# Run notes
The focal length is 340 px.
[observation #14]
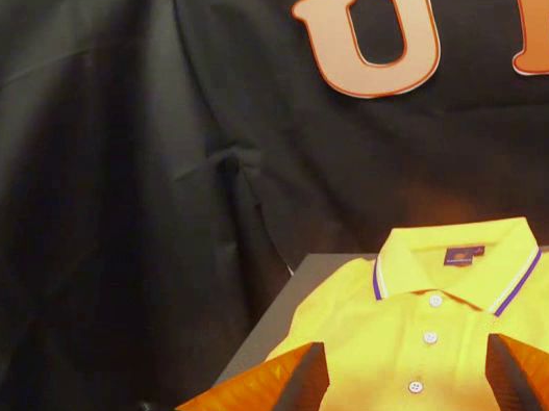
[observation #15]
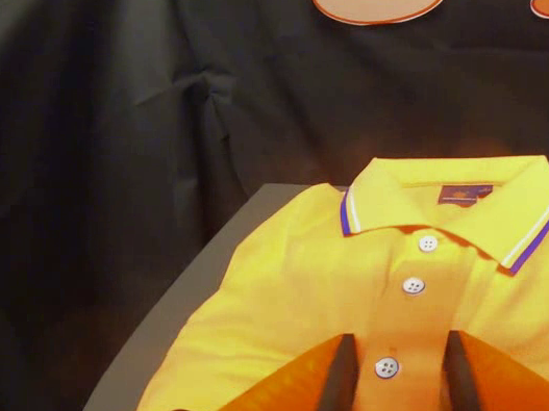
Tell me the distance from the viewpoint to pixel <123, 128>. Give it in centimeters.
The camera is 58.5 cm from pixel <123, 128>.
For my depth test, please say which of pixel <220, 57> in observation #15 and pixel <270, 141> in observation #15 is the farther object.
Pixel <270, 141> in observation #15, I'd say.
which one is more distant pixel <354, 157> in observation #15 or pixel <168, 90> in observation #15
It would be pixel <354, 157> in observation #15.
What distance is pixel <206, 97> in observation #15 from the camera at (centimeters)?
It's roughly 69.7 cm from the lens.
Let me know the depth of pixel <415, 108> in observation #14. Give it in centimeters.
I'd say 62.0 cm.
